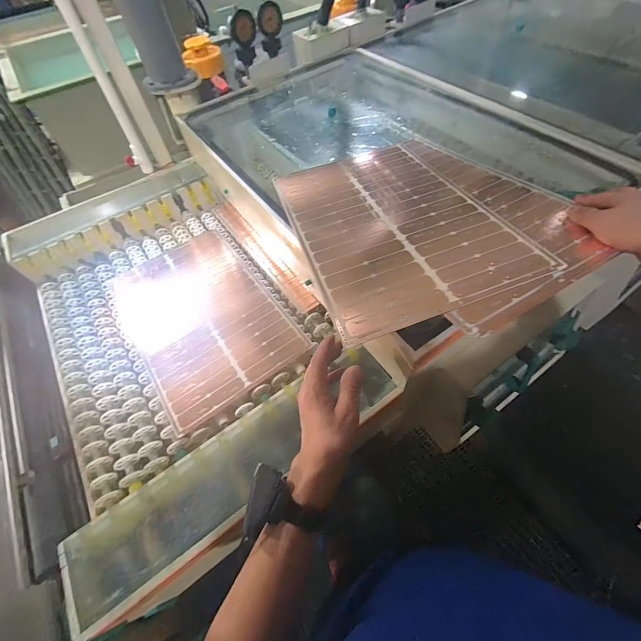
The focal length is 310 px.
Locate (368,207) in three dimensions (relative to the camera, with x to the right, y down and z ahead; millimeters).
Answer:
(87, -206, 562)

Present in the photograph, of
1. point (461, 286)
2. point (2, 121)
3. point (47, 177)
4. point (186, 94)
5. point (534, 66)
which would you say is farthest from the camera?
point (47, 177)

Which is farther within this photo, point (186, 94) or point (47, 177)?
point (47, 177)

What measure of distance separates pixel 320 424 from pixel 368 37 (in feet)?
4.227

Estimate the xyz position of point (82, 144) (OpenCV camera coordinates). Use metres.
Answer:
(-1.371, -1.014, 1.793)

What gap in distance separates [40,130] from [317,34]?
1640 mm

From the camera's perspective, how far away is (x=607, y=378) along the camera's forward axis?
124.8cm

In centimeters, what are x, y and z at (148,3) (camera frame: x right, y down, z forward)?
(-41.8, -76.9, 75.8)

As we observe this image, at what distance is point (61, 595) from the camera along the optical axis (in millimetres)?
423

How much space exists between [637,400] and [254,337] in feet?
4.762

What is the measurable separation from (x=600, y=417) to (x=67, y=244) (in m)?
1.958

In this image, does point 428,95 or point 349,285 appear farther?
point 428,95

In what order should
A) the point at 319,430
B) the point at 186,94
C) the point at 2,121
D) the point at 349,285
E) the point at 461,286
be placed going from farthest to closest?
the point at 2,121, the point at 186,94, the point at 349,285, the point at 461,286, the point at 319,430

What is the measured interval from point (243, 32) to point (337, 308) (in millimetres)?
915

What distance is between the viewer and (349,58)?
98.6cm

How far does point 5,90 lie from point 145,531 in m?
2.057

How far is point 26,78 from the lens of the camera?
157.9 cm

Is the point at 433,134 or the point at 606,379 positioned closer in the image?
the point at 433,134

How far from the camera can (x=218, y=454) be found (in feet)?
1.656

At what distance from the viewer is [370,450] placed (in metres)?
0.978

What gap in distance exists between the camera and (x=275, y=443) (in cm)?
53.4

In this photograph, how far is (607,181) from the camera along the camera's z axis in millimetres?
608

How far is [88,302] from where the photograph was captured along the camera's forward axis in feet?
2.535
